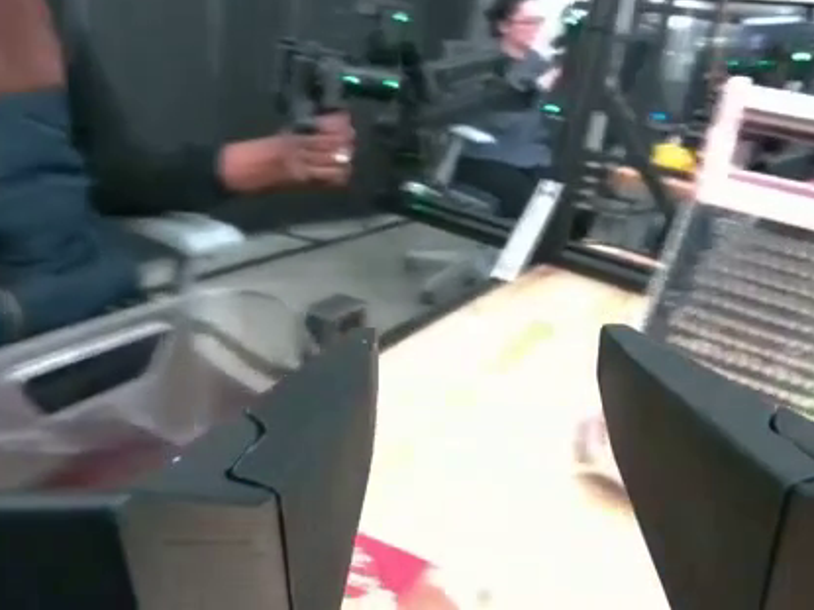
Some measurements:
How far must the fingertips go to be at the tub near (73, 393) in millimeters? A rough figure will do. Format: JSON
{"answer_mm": 243}

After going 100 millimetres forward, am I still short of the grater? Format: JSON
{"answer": true}

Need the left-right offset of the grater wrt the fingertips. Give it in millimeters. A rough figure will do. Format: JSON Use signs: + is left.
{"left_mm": -182}

